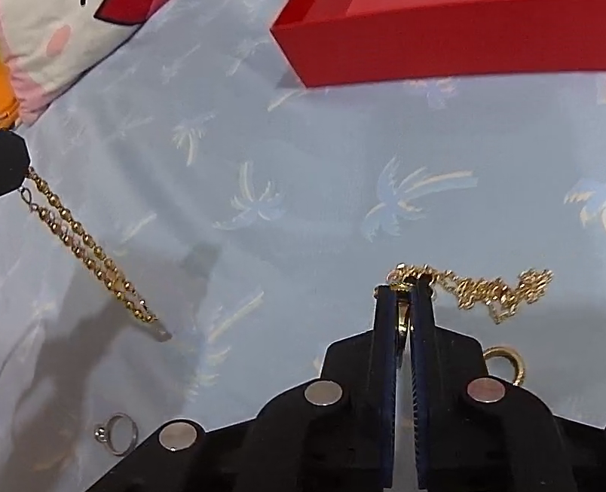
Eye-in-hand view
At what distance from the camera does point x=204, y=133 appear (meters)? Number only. 0.300
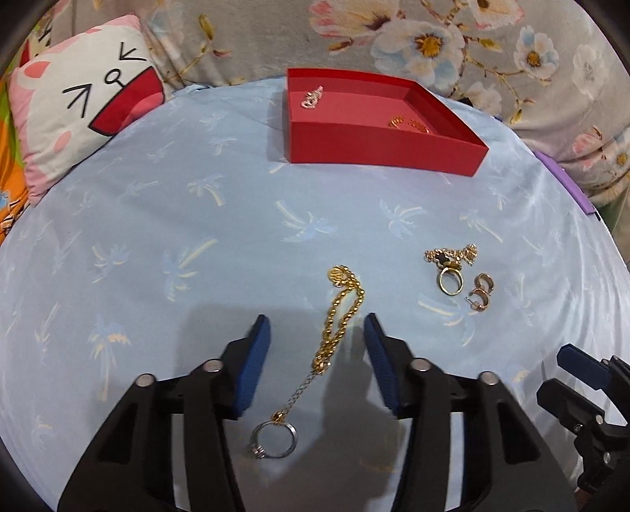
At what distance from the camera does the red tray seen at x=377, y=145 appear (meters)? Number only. 0.219
